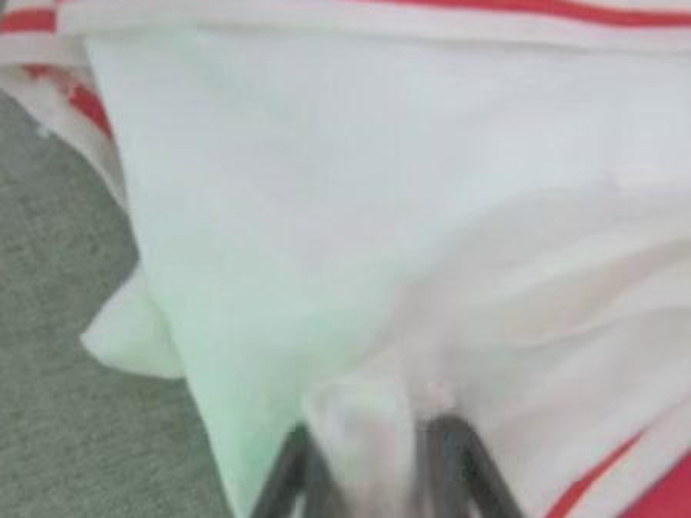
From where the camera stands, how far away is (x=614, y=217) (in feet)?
0.430

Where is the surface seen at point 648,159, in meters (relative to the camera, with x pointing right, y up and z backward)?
(0.053, 0.018, -0.133)

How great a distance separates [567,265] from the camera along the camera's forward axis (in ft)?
0.423

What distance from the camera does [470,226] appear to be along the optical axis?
0.408 feet

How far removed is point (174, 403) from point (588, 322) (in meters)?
0.079

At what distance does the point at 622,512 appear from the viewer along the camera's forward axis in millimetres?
143

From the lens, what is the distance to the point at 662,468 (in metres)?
0.143

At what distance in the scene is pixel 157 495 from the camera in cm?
14.7

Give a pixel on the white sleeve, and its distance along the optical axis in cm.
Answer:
[517, 192], 12.8 cm

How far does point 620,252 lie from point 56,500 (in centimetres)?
11.5

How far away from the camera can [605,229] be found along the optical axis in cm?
13.1

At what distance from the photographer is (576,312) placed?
0.431 feet

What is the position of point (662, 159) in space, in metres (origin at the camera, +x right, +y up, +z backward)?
(0.056, 0.018, -0.133)
